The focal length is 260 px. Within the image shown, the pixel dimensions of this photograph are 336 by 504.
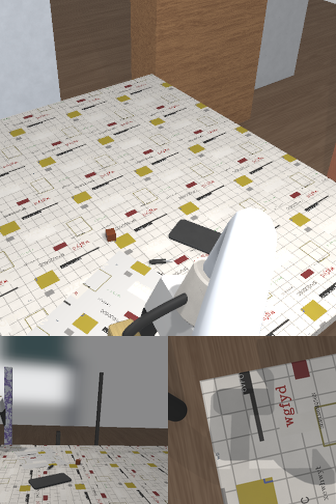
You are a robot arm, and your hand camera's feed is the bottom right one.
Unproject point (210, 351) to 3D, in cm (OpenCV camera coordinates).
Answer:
(-16.7, -27.9, 106.3)

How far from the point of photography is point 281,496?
0.26 meters

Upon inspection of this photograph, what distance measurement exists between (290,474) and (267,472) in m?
0.02

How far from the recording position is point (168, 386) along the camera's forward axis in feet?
3.45

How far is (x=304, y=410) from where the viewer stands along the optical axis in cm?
26.7

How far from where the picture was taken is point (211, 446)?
40.27 inches

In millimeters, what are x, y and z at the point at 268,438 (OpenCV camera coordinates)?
(17, 18, 265)

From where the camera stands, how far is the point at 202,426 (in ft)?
3.39

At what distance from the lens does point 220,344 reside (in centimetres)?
106.5

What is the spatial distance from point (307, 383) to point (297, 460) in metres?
0.08

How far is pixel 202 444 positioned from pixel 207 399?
30.59 inches

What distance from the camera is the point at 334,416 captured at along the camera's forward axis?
0.27m

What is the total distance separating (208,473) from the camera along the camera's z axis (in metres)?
1.01

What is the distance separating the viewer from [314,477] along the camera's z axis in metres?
0.26

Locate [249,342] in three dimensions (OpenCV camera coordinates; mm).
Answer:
(-8, -319, 1063)

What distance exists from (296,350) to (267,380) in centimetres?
83.8
